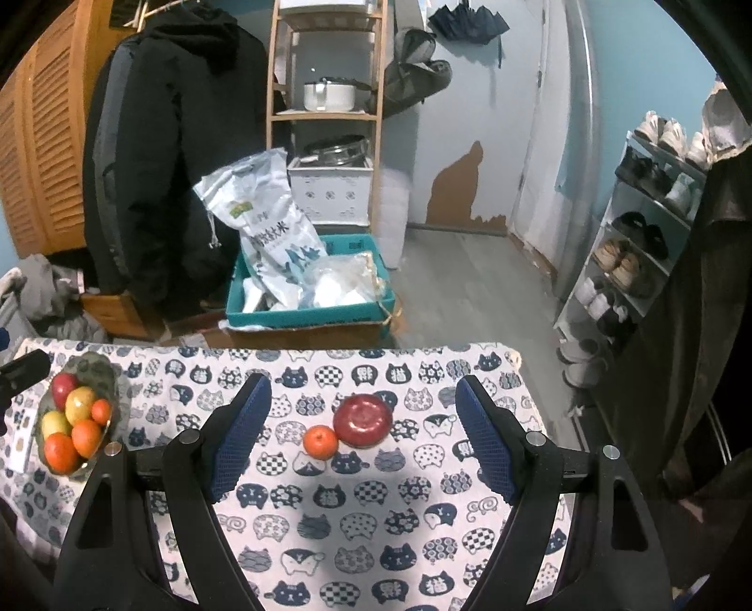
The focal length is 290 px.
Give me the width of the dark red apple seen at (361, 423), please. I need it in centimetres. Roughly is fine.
roughly 7 centimetres
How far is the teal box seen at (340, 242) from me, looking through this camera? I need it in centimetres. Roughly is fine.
It's 77 centimetres away.
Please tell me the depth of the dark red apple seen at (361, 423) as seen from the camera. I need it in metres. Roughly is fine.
Roughly 0.32 metres from the viewpoint.
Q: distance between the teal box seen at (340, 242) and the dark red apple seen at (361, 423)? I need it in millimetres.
It's about 546 millimetres.
